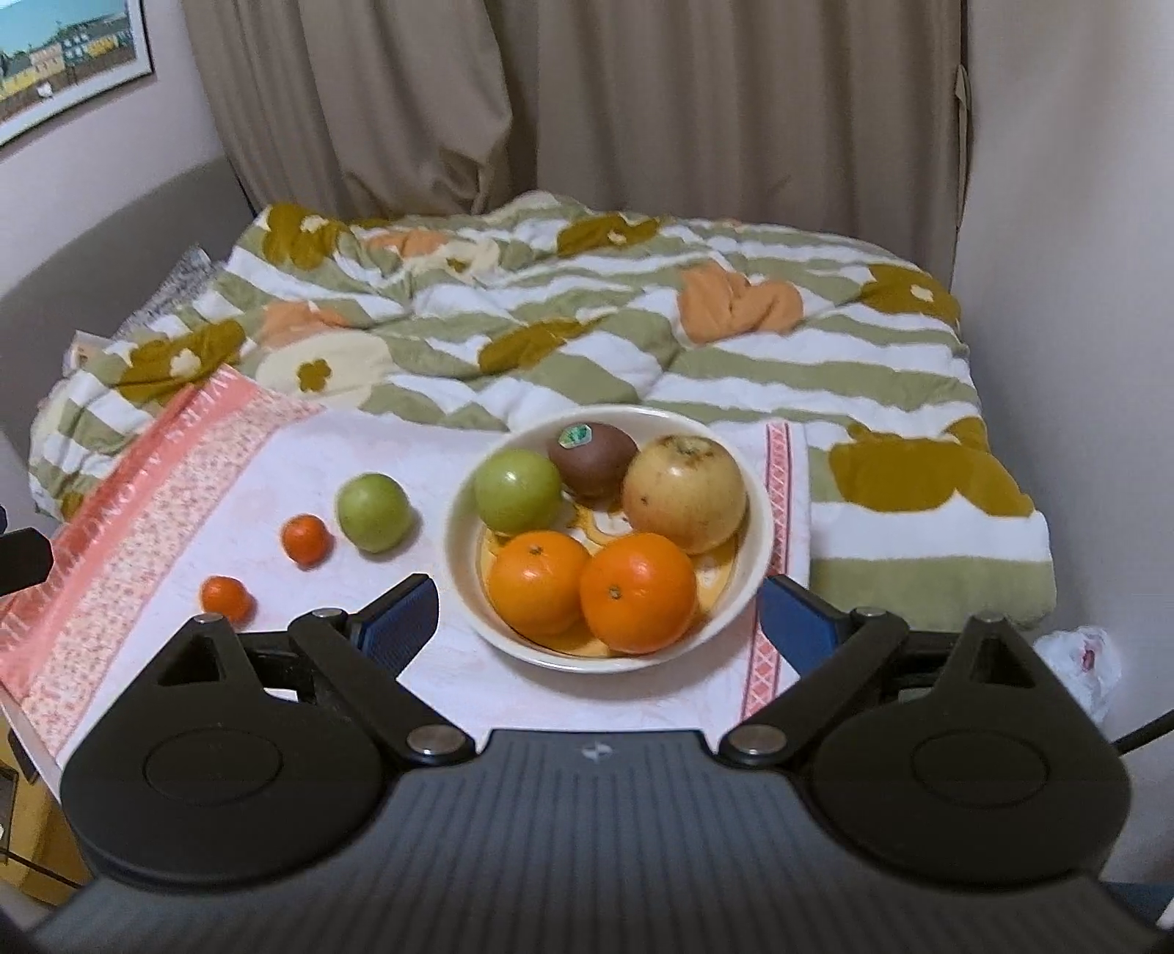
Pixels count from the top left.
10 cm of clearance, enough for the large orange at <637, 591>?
Yes.
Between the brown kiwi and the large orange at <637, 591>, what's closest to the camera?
The large orange.
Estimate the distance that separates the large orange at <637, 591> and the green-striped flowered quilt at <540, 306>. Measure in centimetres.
Roughly 78.7 cm.
